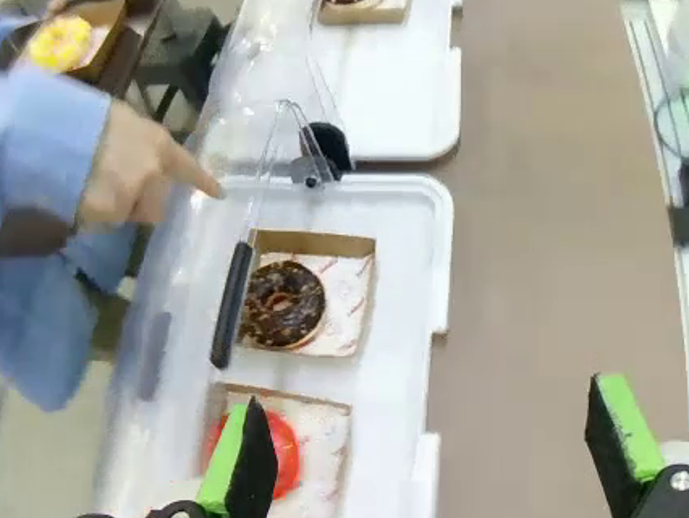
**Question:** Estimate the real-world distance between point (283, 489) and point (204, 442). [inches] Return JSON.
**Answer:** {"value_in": 3.7}

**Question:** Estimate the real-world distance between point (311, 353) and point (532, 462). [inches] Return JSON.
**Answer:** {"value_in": 9.3}

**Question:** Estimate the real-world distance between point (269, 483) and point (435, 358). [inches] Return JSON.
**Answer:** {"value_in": 17.6}

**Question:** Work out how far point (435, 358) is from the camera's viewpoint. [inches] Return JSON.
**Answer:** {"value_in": 22.2}

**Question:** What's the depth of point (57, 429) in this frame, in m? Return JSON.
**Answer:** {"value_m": 1.560}

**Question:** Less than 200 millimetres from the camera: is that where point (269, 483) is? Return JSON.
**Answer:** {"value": true}

